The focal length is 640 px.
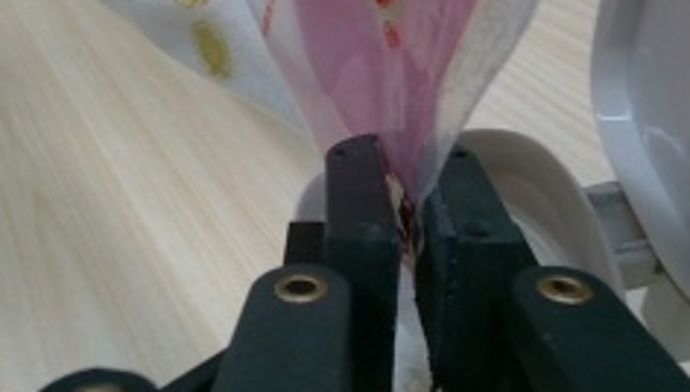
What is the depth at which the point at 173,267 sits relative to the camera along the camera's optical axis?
0.949ft

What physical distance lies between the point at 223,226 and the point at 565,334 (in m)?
0.245

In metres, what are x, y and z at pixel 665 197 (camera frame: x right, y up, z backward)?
(0.072, 0.000, -0.143)

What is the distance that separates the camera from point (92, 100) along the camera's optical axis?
366mm

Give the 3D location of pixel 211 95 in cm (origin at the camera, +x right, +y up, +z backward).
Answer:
(-7.4, 5.7, -35.0)

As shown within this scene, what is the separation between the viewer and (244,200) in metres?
0.304

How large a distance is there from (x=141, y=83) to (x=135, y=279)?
0.132 m

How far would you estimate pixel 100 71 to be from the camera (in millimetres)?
380

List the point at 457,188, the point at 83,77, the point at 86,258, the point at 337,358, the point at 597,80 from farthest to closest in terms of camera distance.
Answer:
the point at 83,77 > the point at 86,258 > the point at 597,80 > the point at 457,188 > the point at 337,358

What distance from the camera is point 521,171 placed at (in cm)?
17.2

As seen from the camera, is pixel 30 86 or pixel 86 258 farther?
pixel 30 86

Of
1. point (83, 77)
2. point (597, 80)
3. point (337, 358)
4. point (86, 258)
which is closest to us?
point (337, 358)

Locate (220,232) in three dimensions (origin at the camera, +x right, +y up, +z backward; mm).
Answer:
(-57, -16, -296)

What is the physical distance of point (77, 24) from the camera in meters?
0.413

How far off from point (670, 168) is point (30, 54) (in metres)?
0.390

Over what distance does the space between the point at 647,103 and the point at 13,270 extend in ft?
0.926

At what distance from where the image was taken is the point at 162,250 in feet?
0.971

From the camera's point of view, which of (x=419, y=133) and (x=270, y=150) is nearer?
(x=419, y=133)

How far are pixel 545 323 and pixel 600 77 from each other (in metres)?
0.107

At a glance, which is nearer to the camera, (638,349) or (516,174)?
(638,349)

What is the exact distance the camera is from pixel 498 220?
8.3cm

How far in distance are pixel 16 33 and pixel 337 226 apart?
420 mm

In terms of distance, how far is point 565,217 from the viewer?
6.49 inches
